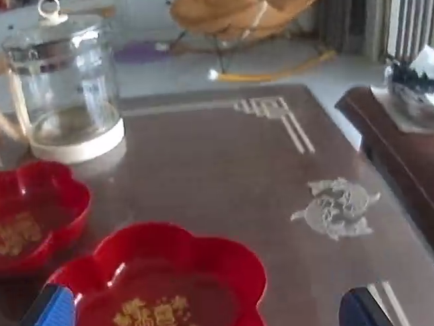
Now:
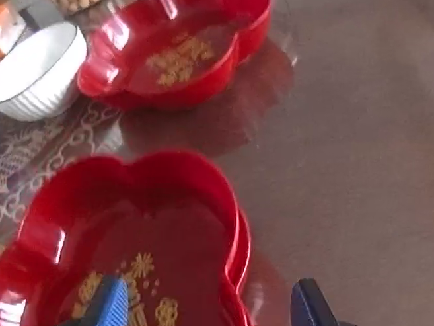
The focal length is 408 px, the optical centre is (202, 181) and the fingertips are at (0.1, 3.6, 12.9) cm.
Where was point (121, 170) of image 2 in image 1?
out of view
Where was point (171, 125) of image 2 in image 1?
[0, 289]
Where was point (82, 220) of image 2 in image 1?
out of view
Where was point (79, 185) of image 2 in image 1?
out of view
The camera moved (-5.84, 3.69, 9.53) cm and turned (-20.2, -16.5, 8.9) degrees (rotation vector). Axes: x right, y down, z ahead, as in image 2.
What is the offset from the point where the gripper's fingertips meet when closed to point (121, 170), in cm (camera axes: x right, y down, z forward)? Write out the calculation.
In image 1: out of view, so can't triangulate
Depth by eye ≈ 24.8 cm
Right of the camera = (x − centre x) × depth ÷ focal length = (121 − 202) × 24.8 ÷ 408 = -4.9 cm
Down from the camera = (y − centre y) × depth ÷ focal length = (170 − 181) × 24.8 ÷ 408 = -0.7 cm
Offset = (right, down, depth) − fingertips = (-4.9, -0.7, 24.8) − (0.1, 3.6, 12.9) = (-5.0, -4.3, 11.9) cm
Between the fingers? no
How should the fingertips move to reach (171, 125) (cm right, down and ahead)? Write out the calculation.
In image 1: (0, 289)
Lens distortion: too large to triangulate
Depth by eye ≈ 32.4 cm
Right of the camera = (x − centre x) × depth ÷ focal length = (171 − 202) × 32.4 ÷ 408 = -2.5 cm
Down from the camera = (y − centre y) × depth ÷ focal length = (125 − 181) × 32.4 ÷ 408 = -4.4 cm
Offset = (right, down, depth) − fingertips = (-2.5, -4.4, 32.4) − (0.1, 3.6, 12.9) = (-2.6, -8.0, 19.5) cm
Between the fingers? no
